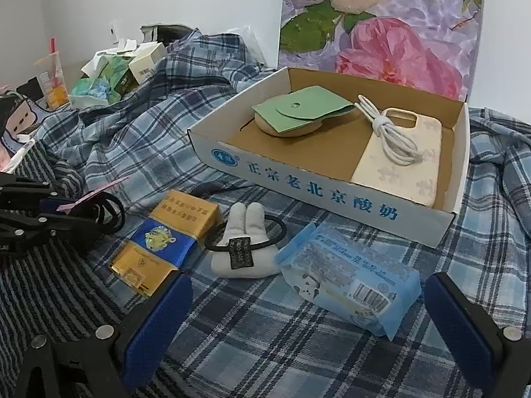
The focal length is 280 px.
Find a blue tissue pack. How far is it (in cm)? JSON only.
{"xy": [348, 276], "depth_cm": 14.4}
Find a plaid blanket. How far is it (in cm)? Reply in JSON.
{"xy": [262, 366], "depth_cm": 13.1}
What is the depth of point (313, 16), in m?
0.35
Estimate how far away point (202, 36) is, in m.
0.42
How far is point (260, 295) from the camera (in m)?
0.17
